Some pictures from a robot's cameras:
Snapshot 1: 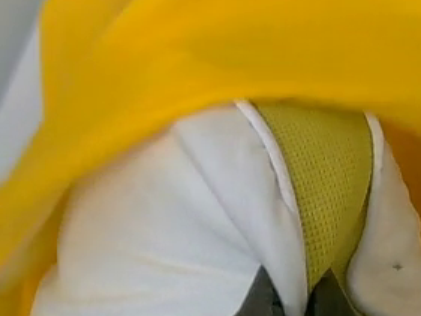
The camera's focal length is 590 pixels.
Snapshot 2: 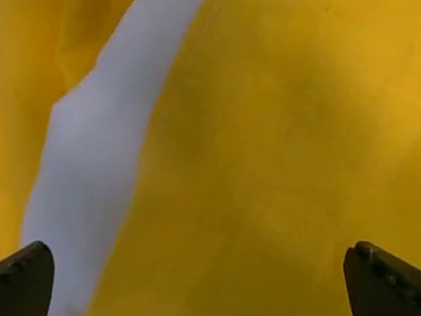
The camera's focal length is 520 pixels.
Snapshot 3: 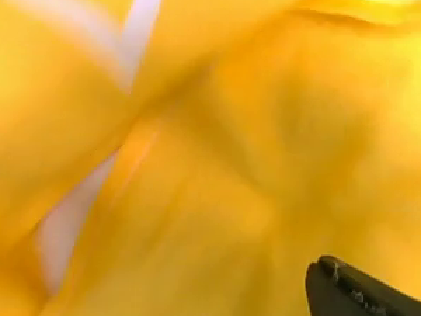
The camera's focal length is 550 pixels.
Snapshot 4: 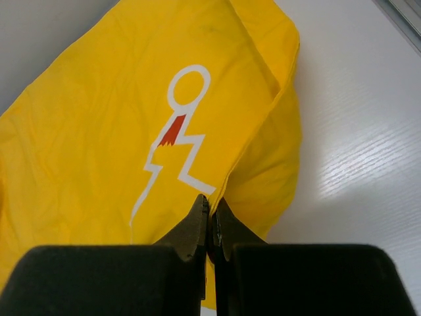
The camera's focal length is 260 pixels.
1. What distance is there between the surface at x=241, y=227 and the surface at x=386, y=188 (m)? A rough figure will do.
0.23
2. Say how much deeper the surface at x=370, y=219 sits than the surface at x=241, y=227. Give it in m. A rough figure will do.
0.16
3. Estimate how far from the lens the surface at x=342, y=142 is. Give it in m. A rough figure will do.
0.27
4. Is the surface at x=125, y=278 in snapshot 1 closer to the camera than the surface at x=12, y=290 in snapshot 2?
Nope.
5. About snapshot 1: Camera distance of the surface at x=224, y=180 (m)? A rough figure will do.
0.14
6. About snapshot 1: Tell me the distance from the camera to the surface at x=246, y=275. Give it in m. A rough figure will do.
0.13
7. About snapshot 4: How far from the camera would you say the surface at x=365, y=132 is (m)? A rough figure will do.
0.26
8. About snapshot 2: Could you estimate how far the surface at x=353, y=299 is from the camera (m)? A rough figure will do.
0.14
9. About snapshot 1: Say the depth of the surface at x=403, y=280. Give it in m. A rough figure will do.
0.13
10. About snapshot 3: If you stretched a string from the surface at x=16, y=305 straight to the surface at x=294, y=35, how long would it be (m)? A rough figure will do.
0.19
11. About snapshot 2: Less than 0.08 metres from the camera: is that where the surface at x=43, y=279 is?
Nope.
